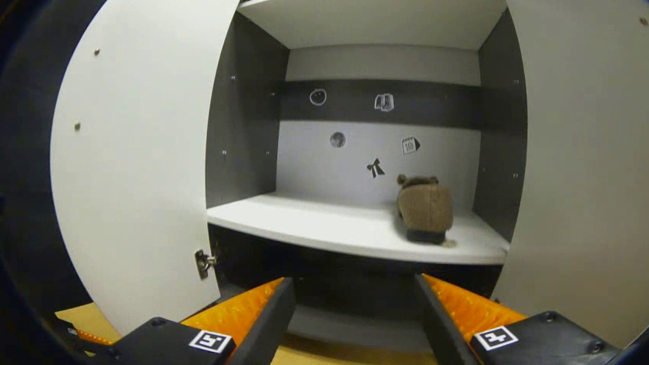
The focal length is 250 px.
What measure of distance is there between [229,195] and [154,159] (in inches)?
7.98

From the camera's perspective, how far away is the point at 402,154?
0.536 m

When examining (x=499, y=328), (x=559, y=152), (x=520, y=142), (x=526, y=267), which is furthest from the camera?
(x=520, y=142)

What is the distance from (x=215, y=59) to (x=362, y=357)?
2.341 ft

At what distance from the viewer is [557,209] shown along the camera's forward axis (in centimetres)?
14.5

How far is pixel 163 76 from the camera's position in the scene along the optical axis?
0.872ft

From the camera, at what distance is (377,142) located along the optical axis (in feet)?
1.809

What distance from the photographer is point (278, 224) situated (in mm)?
371

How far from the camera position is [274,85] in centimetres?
57.3

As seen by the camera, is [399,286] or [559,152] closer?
[559,152]

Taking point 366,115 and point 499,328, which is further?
point 366,115

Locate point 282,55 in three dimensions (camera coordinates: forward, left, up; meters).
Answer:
(0.578, 0.123, 0.386)

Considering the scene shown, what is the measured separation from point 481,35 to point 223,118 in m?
0.585

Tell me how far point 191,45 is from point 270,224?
35.6 cm

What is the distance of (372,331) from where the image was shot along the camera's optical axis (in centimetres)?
34.4

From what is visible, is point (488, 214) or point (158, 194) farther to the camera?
point (488, 214)

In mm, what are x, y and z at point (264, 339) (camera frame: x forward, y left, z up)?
(89, 30, -82)

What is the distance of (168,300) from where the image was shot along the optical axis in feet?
0.957

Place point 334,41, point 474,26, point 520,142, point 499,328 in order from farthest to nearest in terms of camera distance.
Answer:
point 334,41, point 474,26, point 520,142, point 499,328

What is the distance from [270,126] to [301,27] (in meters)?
0.292

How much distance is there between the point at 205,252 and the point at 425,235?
0.364 meters

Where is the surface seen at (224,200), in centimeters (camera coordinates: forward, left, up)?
(45.7, 19.9, -4.2)

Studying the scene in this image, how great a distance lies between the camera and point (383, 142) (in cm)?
54.7
